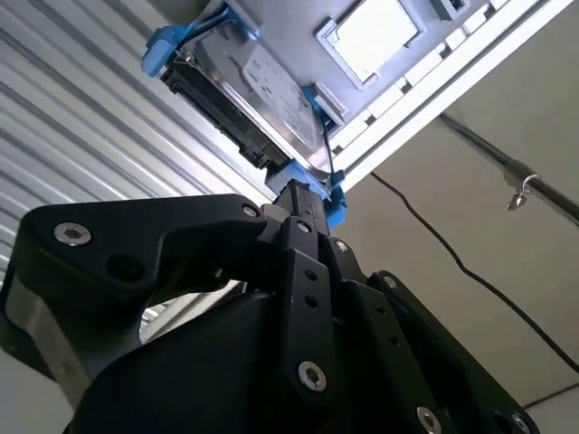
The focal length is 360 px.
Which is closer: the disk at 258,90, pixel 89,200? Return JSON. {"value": "disk at 258,90"}
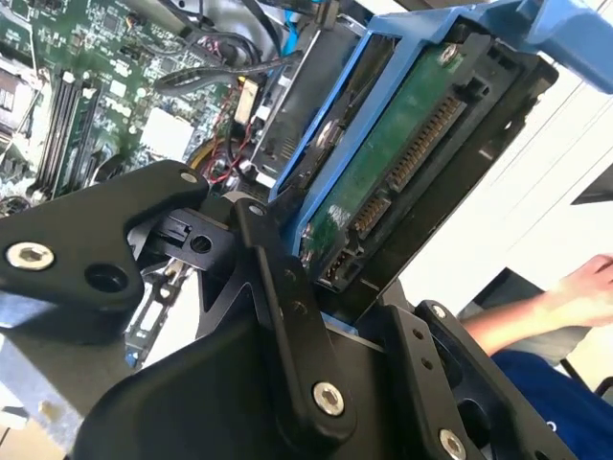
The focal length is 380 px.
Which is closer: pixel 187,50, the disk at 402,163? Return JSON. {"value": "disk at 402,163"}
